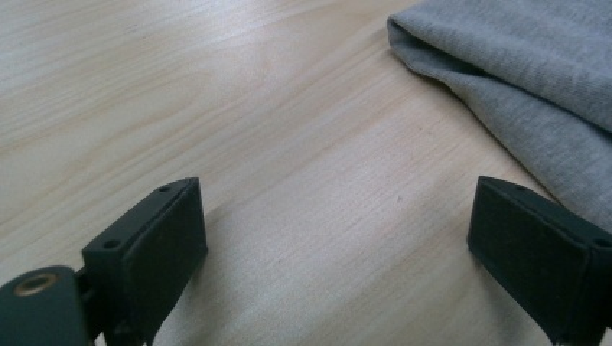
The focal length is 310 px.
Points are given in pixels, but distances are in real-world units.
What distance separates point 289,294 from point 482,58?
106 millimetres

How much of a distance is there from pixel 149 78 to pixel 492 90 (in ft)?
0.454

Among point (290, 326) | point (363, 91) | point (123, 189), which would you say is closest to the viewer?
point (290, 326)

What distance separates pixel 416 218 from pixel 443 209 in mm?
11

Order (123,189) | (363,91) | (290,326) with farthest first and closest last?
(363,91), (123,189), (290,326)

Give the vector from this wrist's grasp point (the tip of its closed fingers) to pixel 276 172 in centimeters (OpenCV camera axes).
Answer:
(-2.0, -0.8, 0.1)

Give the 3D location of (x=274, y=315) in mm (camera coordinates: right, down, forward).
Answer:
(-9, 42, 92)

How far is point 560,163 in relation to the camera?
10.3 centimetres

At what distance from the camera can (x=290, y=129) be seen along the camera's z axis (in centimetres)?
12.4

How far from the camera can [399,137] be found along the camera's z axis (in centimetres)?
12.2

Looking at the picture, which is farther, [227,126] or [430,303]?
[227,126]

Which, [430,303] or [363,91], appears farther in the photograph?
[363,91]

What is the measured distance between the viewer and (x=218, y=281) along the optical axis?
97 mm

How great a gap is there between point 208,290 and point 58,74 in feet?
0.394

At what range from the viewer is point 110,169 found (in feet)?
0.378

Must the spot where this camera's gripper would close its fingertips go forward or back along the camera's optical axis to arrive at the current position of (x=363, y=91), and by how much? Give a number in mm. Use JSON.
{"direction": "forward", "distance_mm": 19}

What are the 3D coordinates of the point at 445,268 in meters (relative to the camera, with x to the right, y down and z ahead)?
(0.044, 0.030, 0.099)

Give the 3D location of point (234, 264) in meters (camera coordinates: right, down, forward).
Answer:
(-0.023, 0.029, 0.099)

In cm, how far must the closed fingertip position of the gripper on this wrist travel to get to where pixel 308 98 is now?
4.3

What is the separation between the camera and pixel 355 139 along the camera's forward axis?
0.122 m

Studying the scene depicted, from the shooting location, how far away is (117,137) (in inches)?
4.79

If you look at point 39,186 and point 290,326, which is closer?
point 290,326

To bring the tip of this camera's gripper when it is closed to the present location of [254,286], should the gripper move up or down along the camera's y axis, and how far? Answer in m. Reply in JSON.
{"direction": "down", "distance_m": 0.027}

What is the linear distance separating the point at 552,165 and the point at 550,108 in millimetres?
19

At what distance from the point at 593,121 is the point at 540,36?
41 mm

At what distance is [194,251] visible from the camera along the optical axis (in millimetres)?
83

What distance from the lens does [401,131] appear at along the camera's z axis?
12.3 centimetres
